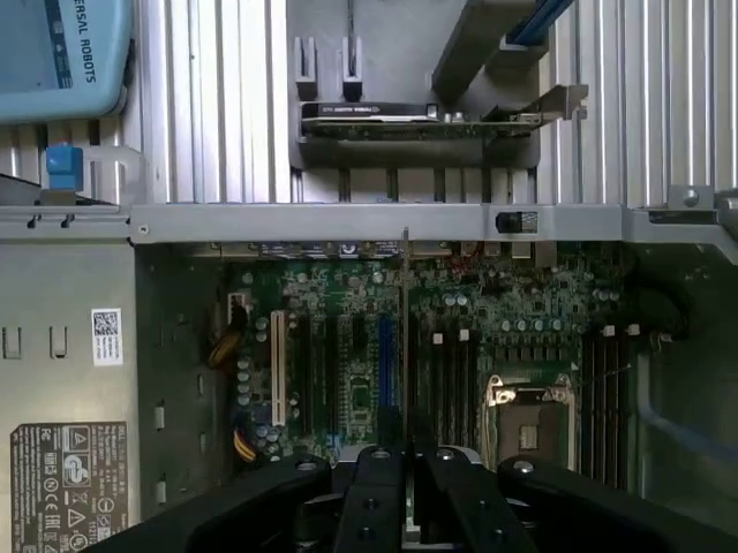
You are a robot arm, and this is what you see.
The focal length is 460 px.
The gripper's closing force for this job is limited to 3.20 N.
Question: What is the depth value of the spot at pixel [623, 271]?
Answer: Approximately 0.366 meters

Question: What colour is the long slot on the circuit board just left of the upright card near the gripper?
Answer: That slot is blue.

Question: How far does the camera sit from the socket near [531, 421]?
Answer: Approximately 0.361 meters

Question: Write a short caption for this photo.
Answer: Robot gripper over an open computer case

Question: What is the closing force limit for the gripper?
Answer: The gripper's closing force is limited to 3.20 N.

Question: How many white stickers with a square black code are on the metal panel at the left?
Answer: There is one white sticker with a square code on the left panel.

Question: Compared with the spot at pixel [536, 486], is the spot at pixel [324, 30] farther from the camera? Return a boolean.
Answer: True

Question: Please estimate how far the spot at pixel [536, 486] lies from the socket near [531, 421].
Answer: Approximately 0.292 meters

